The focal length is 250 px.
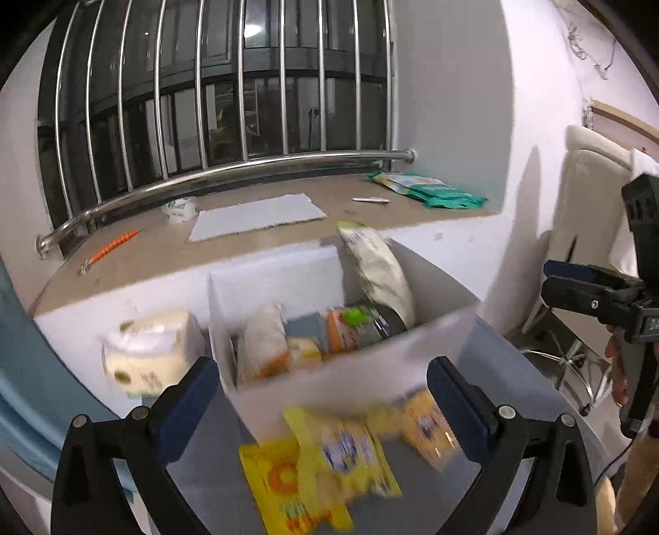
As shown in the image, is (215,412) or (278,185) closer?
(215,412)

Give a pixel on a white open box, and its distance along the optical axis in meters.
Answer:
[354, 378], 0.213 meters

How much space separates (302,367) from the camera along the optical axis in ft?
0.963

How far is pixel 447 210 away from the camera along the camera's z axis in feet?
1.793

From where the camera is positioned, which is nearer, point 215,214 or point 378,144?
point 215,214

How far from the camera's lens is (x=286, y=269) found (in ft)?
1.185

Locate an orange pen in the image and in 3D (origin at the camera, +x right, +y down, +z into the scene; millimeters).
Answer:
(111, 246), at (-494, -89, 427)

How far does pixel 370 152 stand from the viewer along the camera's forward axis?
0.783 m

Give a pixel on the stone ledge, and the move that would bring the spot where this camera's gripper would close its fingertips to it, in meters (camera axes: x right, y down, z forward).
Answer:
(246, 243), offset (-0.127, -0.103, 0.270)

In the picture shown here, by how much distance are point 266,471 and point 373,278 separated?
27.5 cm

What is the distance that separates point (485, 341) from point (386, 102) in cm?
93.1

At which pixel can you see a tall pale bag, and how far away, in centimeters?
(377,271), 34.3 centimeters

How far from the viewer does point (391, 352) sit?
0.700ft

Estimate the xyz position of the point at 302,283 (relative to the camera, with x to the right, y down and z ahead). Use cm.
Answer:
(-3.2, -0.2, 38.3)

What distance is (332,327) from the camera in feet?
1.252

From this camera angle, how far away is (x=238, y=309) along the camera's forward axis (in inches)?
14.33

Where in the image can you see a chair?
(584, 230)

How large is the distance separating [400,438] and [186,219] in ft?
1.978

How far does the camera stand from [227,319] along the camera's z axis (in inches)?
14.36

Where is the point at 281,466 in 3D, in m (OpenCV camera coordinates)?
(-0.044, 0.183, 0.206)

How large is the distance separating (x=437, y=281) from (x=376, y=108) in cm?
84.1

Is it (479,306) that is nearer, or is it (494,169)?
(479,306)
